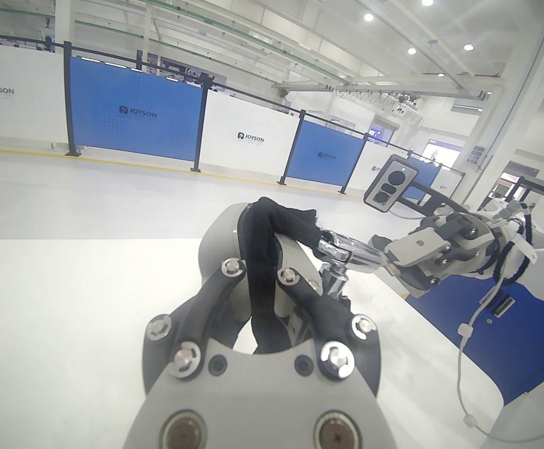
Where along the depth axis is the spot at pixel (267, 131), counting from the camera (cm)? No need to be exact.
Around 303 cm
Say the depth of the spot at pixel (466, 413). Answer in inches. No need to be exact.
Around 11 in
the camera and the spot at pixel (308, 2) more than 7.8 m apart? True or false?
False
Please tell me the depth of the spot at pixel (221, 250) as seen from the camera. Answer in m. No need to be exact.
Around 0.11 m
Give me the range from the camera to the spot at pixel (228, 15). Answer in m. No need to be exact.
Around 3.98 m
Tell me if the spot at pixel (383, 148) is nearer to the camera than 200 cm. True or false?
False
